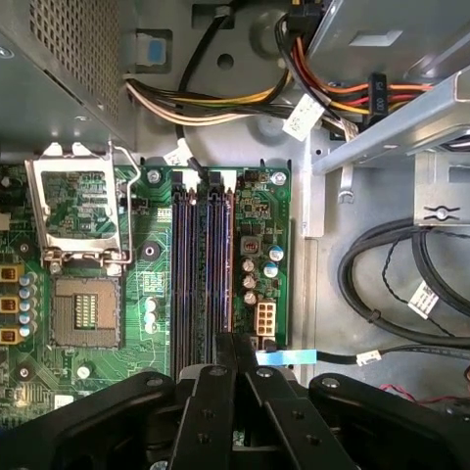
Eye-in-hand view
> True or false: from the camera, it is false that the ram seen at x=229, y=275 is right of the open processor socket seen at x=88, y=313?
False.
> A tight bounding box around the ram seen at x=229, y=275 must grow to also include the open processor socket seen at x=88, y=313. Which side edge has to be pushed outward, the left or right one?
Left.
